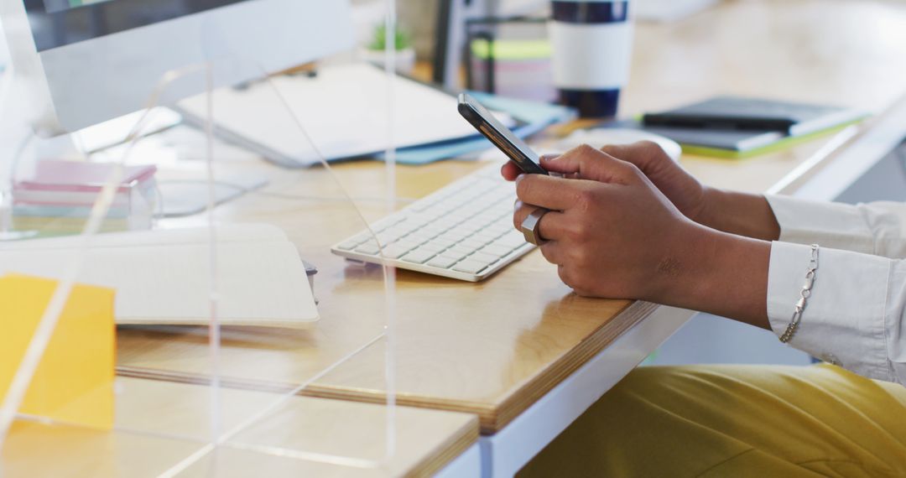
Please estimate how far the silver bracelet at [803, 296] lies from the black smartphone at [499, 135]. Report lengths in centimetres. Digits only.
23.5
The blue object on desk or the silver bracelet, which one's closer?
silver bracelet
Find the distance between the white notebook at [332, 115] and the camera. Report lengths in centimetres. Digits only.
142.7
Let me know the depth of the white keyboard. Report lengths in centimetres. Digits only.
108.3
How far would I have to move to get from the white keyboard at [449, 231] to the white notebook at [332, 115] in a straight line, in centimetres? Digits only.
37.9
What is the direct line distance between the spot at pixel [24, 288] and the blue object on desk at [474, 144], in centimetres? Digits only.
59.8
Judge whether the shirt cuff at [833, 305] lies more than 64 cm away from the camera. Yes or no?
Yes
